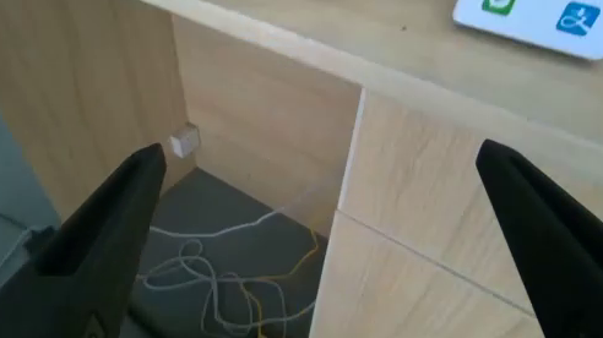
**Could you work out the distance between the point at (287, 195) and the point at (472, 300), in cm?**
98.4

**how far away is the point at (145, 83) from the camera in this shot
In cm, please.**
111.8

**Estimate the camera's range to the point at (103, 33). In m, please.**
0.948

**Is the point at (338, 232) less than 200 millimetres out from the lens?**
No

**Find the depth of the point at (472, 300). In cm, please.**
31.5

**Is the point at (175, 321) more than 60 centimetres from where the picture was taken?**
Yes

